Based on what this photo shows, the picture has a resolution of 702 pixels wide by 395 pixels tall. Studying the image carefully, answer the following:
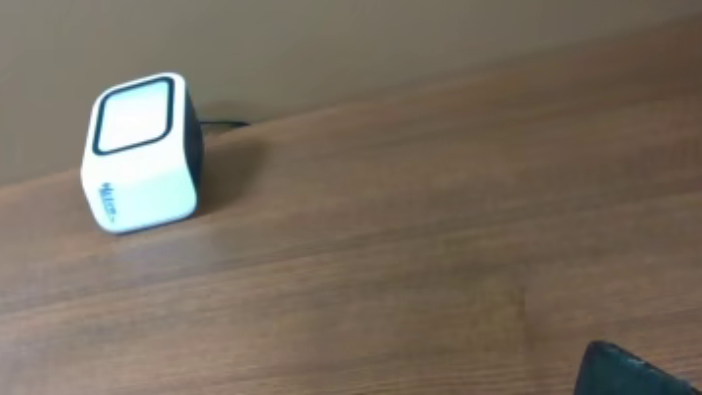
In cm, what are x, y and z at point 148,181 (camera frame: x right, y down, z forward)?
(-16.0, -1.2, 48.7)

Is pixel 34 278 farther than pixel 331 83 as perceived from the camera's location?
No

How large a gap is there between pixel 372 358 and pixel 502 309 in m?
0.074

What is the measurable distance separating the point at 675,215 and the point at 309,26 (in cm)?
34.3

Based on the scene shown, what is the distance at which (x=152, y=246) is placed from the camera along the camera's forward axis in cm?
48.9

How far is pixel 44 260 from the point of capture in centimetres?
50.6

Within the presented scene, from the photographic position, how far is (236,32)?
0.588 meters

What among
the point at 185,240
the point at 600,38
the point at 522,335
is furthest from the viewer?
the point at 600,38

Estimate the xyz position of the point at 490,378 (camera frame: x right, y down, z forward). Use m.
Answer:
(0.064, 0.085, 0.322)

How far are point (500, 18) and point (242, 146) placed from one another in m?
0.267

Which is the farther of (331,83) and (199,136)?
(331,83)

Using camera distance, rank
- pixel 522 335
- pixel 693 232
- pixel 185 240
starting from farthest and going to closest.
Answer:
pixel 185 240
pixel 693 232
pixel 522 335

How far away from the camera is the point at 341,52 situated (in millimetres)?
605

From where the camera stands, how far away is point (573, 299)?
1.159 feet

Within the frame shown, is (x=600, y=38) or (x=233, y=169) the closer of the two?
(x=233, y=169)

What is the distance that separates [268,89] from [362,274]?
0.913 ft

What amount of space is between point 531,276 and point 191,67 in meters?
0.383

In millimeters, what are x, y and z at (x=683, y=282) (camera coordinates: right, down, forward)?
(164, 41, 347)

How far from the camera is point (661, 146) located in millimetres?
448

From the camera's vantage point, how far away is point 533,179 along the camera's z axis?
1.478ft

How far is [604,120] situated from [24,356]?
44.2 centimetres

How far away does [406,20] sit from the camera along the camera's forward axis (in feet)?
1.942

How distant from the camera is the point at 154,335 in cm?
40.0
